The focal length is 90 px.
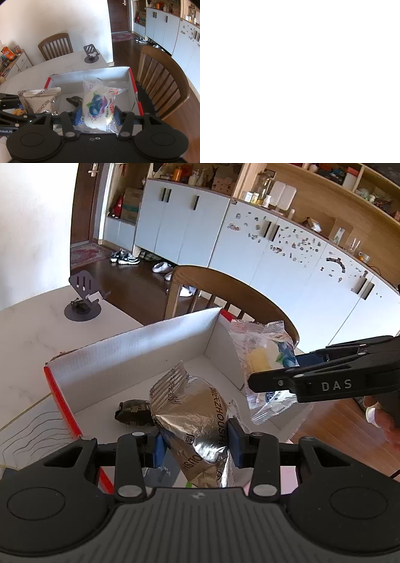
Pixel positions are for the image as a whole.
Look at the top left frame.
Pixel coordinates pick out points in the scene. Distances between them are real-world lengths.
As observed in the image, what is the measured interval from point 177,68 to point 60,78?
506mm

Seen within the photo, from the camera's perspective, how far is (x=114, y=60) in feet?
5.34

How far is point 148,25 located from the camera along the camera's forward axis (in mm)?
1501

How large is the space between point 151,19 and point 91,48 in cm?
180.5

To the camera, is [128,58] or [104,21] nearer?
[104,21]

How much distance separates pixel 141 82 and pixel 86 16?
91.0 centimetres

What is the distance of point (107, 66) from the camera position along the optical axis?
0.42m

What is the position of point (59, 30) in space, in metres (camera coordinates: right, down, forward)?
(-0.458, -0.651, 0.885)

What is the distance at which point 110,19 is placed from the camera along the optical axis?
200.1 centimetres

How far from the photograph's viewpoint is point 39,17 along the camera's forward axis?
0.67 m

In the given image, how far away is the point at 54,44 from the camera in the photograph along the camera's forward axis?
989mm

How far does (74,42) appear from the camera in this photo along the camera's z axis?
1054 millimetres

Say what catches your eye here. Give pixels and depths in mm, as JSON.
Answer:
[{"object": "blueberry snack bag", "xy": [100, 104], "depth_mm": 116}]

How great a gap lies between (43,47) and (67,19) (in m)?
0.46

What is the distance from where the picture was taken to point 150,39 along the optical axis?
1762 mm

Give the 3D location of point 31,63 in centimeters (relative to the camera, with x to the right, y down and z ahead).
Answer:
(-98.1, -32.1, 105.8)

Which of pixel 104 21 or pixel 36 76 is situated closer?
pixel 36 76

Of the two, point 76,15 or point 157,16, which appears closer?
point 76,15
